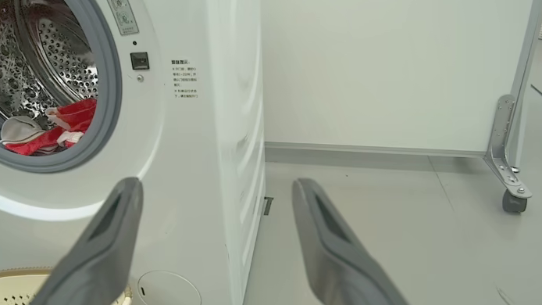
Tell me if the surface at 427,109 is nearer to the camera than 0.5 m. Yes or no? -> No
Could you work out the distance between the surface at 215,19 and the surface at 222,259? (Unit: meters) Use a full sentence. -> The vector from the surface at 215,19 to the surface at 222,259 has a length of 0.324 m.
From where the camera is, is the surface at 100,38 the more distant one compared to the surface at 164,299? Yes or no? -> No
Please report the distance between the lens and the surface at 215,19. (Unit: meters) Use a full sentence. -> The distance from the camera to the surface at 215,19 is 0.424 m.
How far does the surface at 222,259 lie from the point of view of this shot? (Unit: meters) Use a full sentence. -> The camera sees the surface at 222,259 at a depth of 0.546 m.
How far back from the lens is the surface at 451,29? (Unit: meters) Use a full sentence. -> Along the camera's viewing axis, the surface at 451,29 is 0.942 m out.
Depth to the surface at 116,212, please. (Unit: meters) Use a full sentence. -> From where the picture was taken, the surface at 116,212 is about 0.091 m away.
